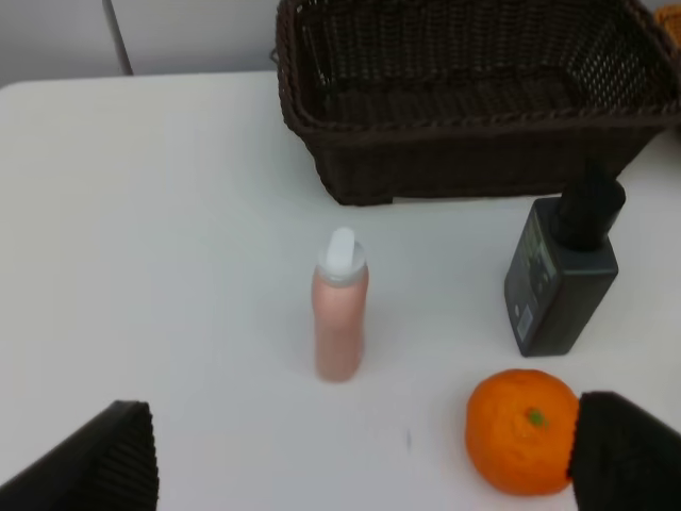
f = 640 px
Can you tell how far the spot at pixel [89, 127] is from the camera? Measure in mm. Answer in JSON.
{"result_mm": 567}
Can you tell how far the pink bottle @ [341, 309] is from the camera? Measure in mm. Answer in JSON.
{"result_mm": 357}
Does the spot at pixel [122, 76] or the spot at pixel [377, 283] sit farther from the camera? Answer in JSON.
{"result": "spot at pixel [122, 76]"}
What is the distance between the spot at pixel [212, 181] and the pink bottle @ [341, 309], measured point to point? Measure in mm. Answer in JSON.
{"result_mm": 223}
